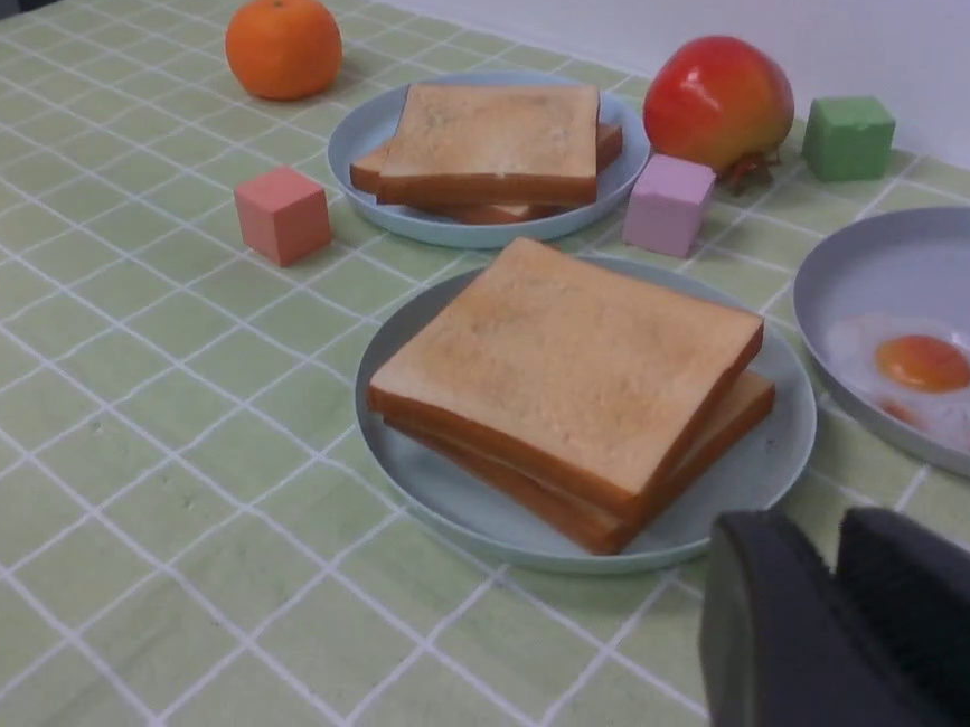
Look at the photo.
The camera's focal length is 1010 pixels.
- A list of the two items meant to run from left to right was accidentally written right to left. Which item heads that mistaken list, the toast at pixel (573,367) or the egg at pixel (921,367)? Return JSON.
- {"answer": "the egg"}
- Claim one: the toast sits left of the egg at pixel (921,367). Claim two: the toast sits right of the egg at pixel (921,367). Which claim is true, the second claim or the first claim? Return JSON.
- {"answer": "the first claim"}
